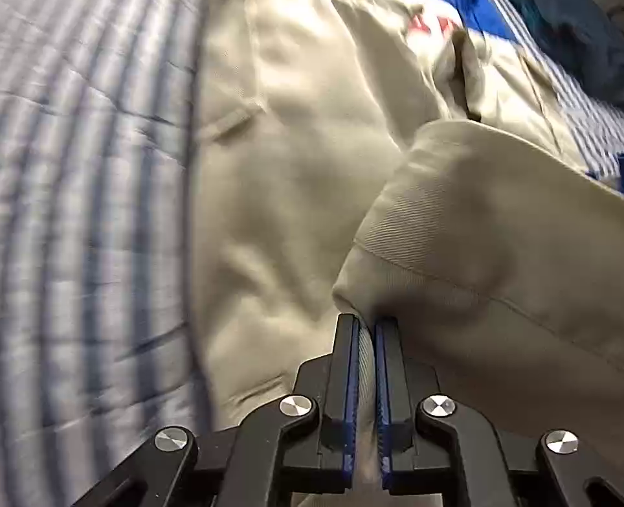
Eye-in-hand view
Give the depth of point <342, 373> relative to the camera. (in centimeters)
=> About 9.0 cm from the camera.
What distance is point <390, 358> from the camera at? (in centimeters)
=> Depth: 9.5 cm.
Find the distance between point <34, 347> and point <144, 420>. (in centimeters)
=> roughly 5.8 cm
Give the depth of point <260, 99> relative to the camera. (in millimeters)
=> Approximately 180 mm.
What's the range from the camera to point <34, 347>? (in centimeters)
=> Looks like 13.9 cm.
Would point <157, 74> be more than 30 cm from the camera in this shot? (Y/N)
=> N
